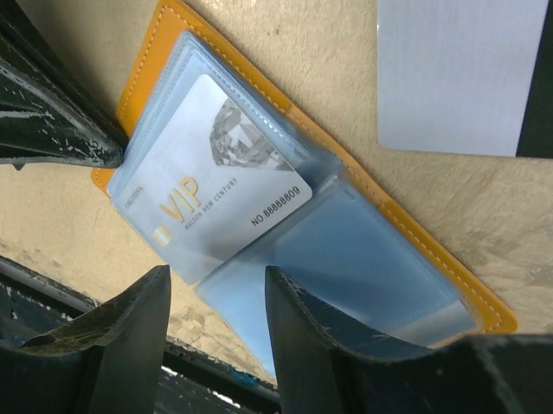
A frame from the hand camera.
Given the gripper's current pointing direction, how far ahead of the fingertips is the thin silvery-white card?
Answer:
2.1 cm.
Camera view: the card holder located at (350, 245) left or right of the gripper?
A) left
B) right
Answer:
B)
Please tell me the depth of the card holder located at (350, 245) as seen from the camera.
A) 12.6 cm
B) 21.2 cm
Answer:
A)
